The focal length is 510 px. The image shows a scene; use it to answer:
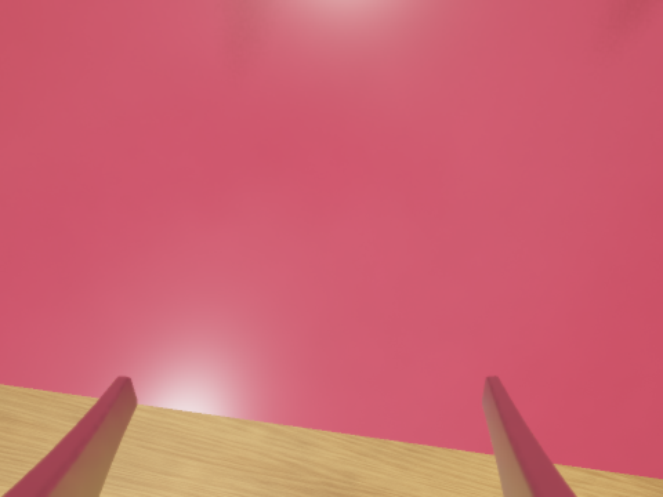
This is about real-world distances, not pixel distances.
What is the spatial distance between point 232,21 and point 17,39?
55 mm

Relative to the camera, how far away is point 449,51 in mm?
135

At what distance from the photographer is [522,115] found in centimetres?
14.3

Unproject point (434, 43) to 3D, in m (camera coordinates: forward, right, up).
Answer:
(0.134, 0.027, 0.054)

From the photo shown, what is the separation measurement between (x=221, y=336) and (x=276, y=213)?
53 mm

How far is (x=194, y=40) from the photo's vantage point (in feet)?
0.445

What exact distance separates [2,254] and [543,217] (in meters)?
0.172

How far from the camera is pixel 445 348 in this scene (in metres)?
0.187

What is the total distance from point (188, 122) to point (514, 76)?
0.299ft

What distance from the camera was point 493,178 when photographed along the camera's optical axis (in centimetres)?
15.3

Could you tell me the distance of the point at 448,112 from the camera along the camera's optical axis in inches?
5.65

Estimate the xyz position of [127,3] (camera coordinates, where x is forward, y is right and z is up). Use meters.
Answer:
(0.132, -0.051, 0.061)

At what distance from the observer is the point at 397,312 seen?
17.9cm

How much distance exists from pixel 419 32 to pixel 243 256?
8.5 centimetres

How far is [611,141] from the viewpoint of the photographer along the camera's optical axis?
14.7cm

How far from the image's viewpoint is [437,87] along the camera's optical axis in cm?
14.0

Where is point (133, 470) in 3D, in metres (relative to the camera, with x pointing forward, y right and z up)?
(0.222, -0.083, -0.093)
